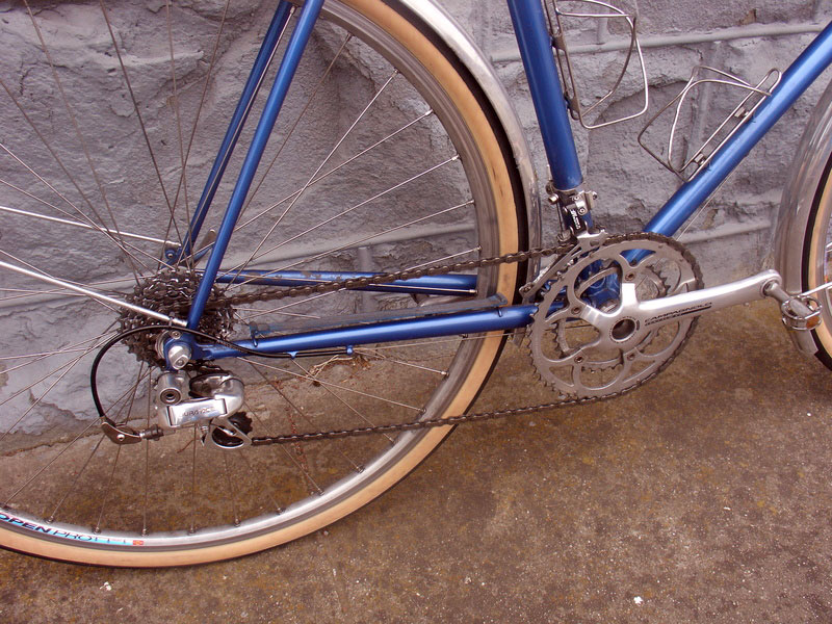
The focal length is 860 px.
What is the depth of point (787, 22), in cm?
106.7
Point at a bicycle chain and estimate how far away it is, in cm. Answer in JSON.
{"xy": [410, 276], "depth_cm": 78.6}
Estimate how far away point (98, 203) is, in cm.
95.3
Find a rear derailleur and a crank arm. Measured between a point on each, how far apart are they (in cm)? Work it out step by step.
Rear derailleur: at (193, 410), depth ≈ 78.2 cm
Crank arm: at (684, 303), depth ≈ 84.1 cm
Difference in the image plane ≈ 47.6 cm
Depth difference = 84.1 - 78.2 = 5.9 cm
Total distance = √(difference in the image plane² + depth difference²) = √(47.6² + 5.9²) = 48.0 cm
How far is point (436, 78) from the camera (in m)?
0.731
